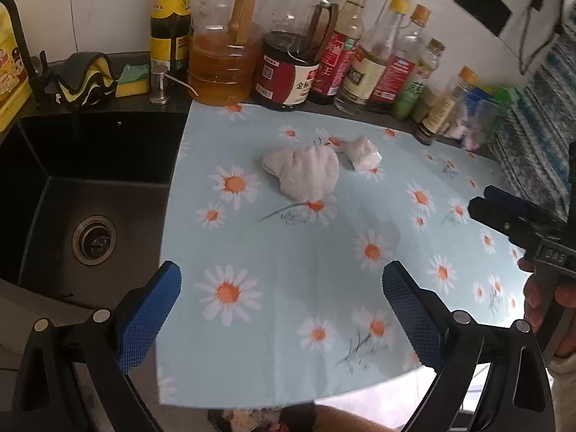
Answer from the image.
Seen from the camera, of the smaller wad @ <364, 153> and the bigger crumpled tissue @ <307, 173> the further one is the smaller wad.
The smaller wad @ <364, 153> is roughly 61 millimetres across.
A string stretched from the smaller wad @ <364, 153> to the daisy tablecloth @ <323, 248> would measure 158 millimetres.
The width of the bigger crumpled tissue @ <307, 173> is 76 millimetres.
